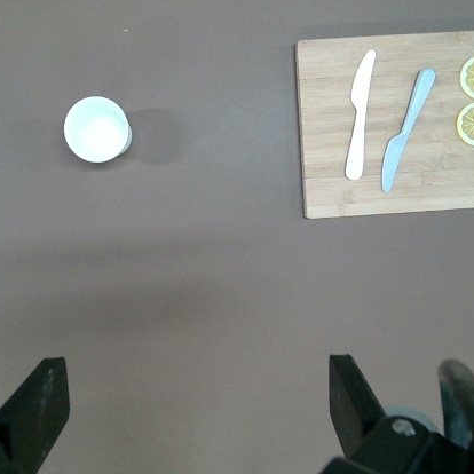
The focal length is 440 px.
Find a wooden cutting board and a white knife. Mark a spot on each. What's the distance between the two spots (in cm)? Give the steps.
Wooden cutting board: pixel (419, 126), depth ≈ 59.2 cm
White knife: pixel (360, 113), depth ≈ 58.7 cm
Difference across the image ≈ 8.3 cm
Depth difference = 59.2 − 58.7 = 0.5 cm
Total distance = √(difference across the image² + depth difference²) = √(8.3² + 0.5²) = 8.3 cm
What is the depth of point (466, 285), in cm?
61.8
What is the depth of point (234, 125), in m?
0.600
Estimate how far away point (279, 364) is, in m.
0.622
